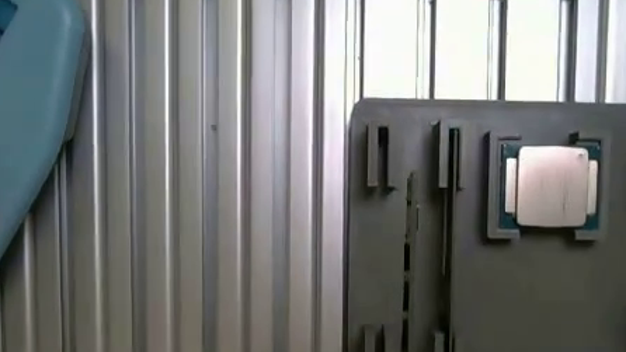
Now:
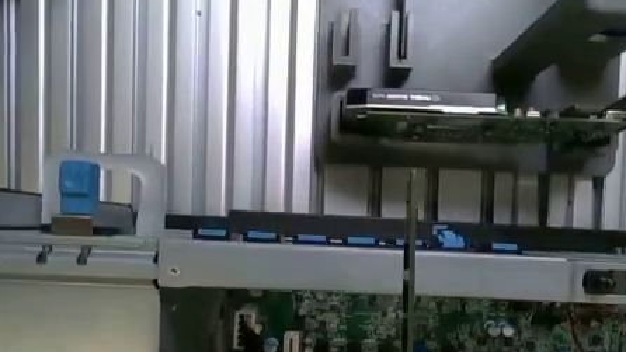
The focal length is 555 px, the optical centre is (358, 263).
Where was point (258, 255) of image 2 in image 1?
out of view
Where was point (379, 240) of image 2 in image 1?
out of view
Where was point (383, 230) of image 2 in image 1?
out of view
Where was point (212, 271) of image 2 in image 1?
out of view
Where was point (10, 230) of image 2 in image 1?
out of view
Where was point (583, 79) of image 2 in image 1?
out of view
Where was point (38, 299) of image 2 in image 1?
out of view
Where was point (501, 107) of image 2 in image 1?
out of view
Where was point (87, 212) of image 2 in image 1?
out of view
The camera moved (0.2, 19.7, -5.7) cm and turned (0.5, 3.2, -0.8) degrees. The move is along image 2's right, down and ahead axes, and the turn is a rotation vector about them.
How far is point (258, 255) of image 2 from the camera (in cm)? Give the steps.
In image 1: out of view, so can't triangulate
Depth by eye: about 20.6 cm
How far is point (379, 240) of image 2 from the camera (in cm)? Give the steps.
In image 1: out of view, so can't triangulate
Depth by eye: about 36.2 cm
